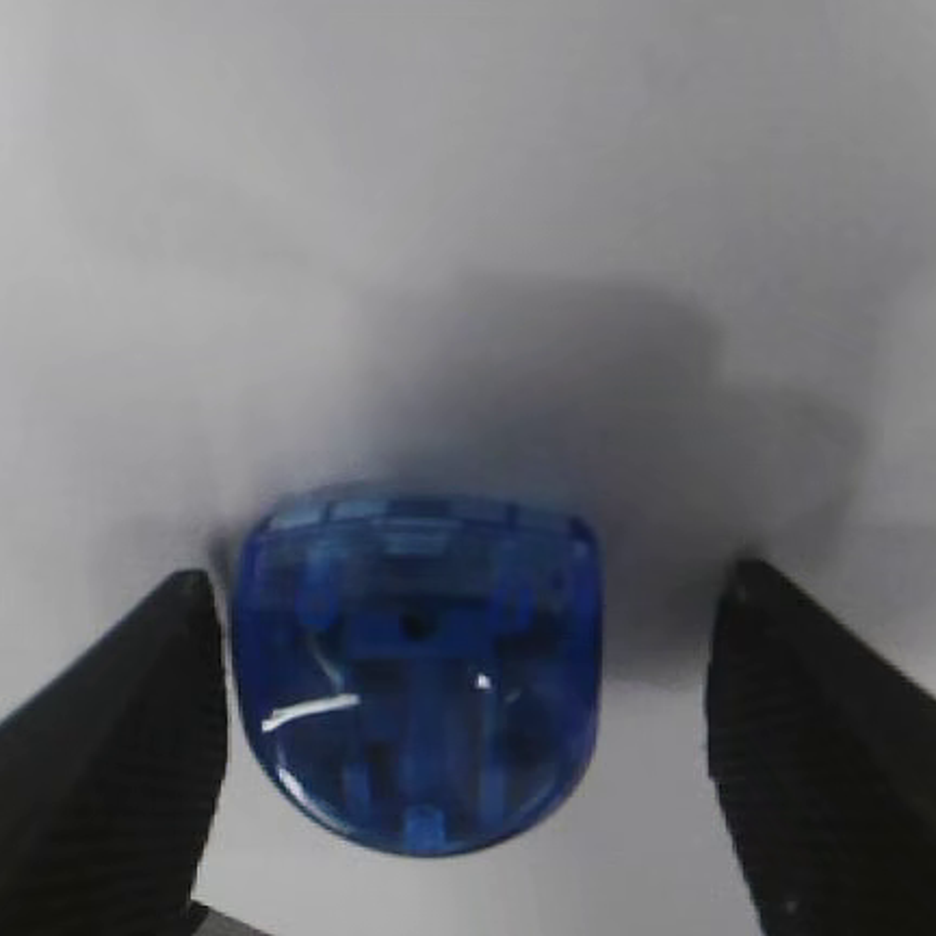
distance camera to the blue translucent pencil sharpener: 10.5 cm
